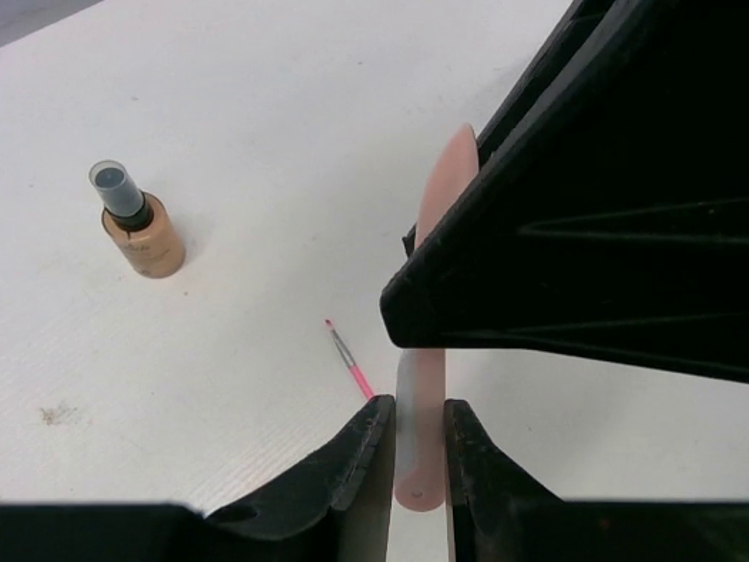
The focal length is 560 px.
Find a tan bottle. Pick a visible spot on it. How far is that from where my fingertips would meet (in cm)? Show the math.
Where the fingertips would meet: pixel (419, 411), depth ≈ 14.9 cm
Tan bottle: pixel (135, 218), depth ≈ 32.2 cm
Forward = object depth - fingertip depth = 32.2 - 14.9 = 17.3 cm
Right of the fingertips ≈ -17.2 cm
Down from the fingertips ≈ -9.3 cm
Straight-line distance = √(forward² + right² + down²) = √(17.3² + (-17.2)² + (-9.3)²) = 26.1 cm
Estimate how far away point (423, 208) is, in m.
0.12
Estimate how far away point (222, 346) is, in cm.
37.1
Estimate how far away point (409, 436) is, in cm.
14.4
